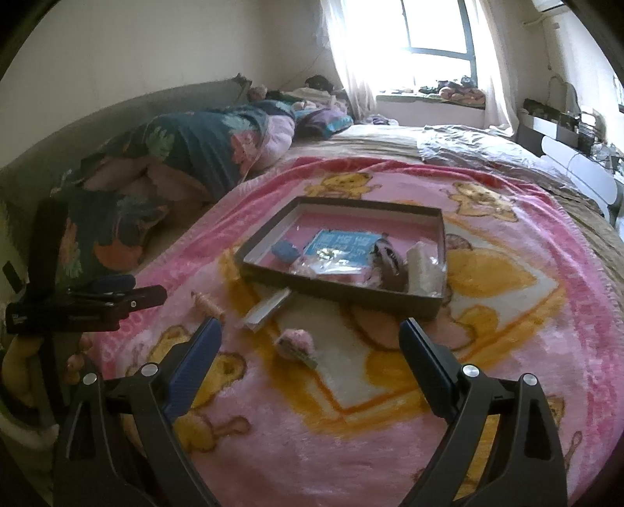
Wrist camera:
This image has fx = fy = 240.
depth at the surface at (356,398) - 7.7 inches.
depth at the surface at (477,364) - 7.5 inches.
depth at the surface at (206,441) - 6.6 inches.
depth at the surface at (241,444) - 6.5 inches.
